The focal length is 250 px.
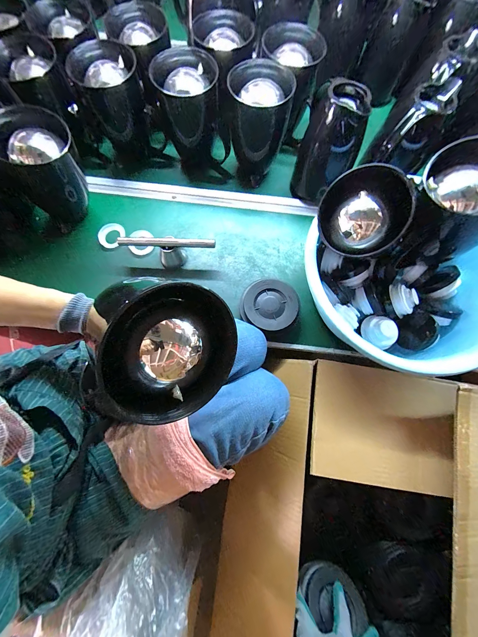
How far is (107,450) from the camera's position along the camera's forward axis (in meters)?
0.39

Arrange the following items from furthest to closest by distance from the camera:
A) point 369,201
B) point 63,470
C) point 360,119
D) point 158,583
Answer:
point 360,119 > point 158,583 > point 369,201 > point 63,470

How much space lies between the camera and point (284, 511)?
44.9 centimetres

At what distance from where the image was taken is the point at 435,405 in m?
0.46

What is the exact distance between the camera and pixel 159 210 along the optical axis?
61.8cm

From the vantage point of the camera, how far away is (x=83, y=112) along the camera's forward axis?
546 mm

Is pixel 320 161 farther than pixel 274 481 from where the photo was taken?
Yes

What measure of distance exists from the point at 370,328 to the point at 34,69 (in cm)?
85.5

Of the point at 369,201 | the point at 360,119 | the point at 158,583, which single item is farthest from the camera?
the point at 360,119

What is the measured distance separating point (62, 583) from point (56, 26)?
1.04 metres

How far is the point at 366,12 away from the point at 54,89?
0.73 meters

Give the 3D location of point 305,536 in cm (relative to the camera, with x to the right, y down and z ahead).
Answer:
(13.9, 45.4, 51.3)

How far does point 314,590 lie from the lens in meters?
0.44

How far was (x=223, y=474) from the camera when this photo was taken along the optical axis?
403 mm

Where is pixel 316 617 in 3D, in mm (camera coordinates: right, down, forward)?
(127, 493, 405)

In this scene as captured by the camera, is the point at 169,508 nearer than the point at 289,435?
No

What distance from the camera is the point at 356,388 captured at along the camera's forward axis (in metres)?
0.46

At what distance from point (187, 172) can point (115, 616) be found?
36.09 inches

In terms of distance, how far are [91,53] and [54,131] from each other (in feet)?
0.66

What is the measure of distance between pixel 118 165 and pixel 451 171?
0.76 m

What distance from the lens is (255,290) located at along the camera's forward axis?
51.0 centimetres

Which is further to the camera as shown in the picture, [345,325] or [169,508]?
[169,508]

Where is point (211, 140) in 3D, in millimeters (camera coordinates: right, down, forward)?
(-69, -449, 619)
